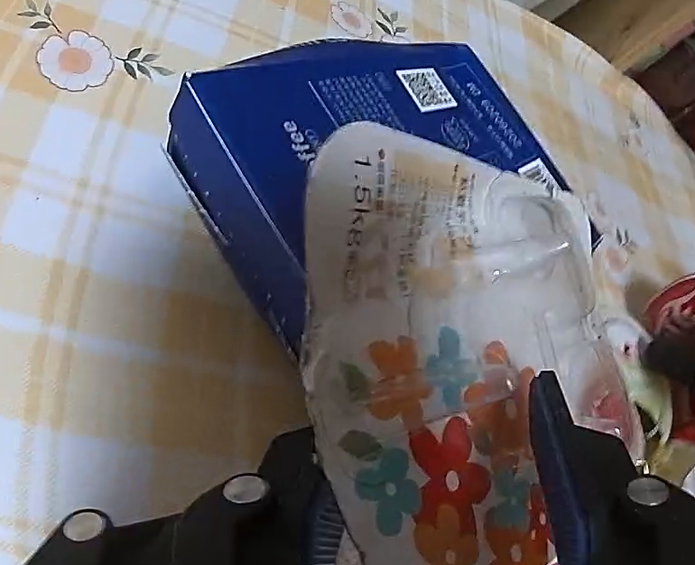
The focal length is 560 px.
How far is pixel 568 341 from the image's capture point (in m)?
0.13

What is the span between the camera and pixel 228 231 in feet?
0.54

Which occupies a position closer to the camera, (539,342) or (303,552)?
(303,552)

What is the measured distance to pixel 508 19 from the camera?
1.215 feet

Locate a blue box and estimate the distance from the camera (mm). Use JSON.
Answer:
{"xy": [269, 149], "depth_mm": 154}

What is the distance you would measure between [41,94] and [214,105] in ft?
0.24

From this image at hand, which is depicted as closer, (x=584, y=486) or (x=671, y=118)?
(x=584, y=486)

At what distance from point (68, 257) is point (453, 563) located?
132mm

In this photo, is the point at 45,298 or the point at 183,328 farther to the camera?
the point at 183,328

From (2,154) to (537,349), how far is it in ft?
0.55

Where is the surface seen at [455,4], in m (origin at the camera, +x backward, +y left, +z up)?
(-0.340, -0.069, 0.189)

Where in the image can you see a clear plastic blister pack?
(449, 365)

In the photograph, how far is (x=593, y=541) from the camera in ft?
0.22

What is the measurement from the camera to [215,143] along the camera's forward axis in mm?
149

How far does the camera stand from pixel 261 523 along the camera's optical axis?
7.9cm

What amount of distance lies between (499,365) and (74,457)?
11.2 cm

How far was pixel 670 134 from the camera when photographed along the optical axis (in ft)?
1.54

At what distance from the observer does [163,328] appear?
161 millimetres

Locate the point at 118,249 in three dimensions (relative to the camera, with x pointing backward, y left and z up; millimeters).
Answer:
(-162, 71, 9)
